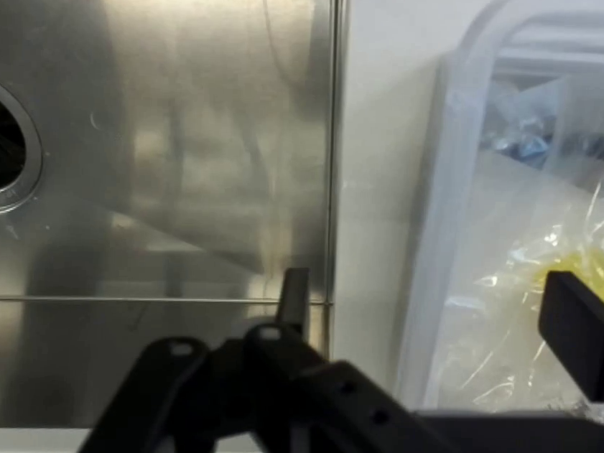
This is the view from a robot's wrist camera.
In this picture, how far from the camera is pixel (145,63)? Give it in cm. about 38.9 cm
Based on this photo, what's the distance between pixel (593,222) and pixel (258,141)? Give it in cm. about 25.5 cm
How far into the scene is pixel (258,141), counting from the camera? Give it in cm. about 41.0 cm
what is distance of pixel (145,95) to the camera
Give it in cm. about 40.0 cm
